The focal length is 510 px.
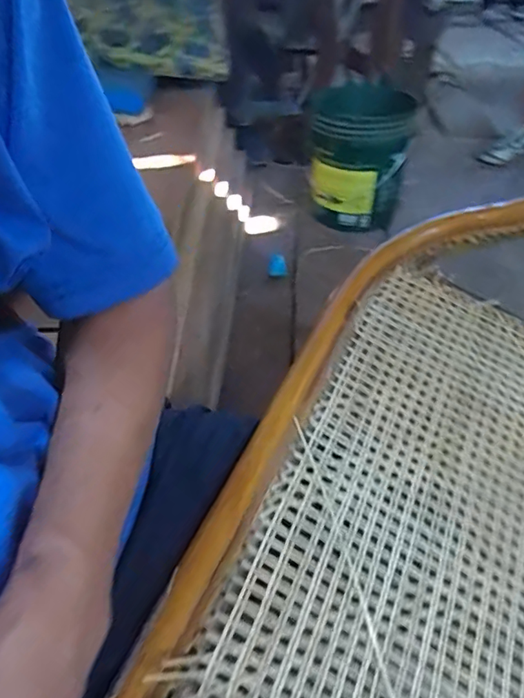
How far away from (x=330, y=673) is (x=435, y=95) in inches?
100.00

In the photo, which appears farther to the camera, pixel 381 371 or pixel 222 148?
pixel 222 148

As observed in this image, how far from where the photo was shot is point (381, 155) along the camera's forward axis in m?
1.346

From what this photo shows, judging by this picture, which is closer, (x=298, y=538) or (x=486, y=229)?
(x=298, y=538)

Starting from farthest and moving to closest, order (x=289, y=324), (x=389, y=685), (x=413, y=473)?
1. (x=289, y=324)
2. (x=413, y=473)
3. (x=389, y=685)

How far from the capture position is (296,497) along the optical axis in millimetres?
420

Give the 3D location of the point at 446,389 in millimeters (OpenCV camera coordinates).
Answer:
(192, 42, 531)

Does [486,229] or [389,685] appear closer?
[389,685]

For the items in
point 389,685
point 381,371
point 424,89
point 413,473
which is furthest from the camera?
point 424,89

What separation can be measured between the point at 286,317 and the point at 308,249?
1.118 ft

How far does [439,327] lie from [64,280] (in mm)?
436

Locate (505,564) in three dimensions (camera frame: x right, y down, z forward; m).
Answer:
(0.205, 0.182, 0.431)

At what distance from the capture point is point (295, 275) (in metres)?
1.352

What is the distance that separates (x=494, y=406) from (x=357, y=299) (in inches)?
7.26

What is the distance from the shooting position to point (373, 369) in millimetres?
525

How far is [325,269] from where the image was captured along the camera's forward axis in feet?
4.581

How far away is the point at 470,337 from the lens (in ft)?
1.910

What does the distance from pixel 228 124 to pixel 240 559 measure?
1.546 meters

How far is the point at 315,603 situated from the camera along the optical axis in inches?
14.67

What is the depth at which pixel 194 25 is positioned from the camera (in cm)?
141.8

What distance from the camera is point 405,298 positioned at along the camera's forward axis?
0.602 metres

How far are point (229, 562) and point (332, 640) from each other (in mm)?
89

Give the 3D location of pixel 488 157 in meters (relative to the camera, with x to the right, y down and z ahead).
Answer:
(0.832, -0.704, 1.874)
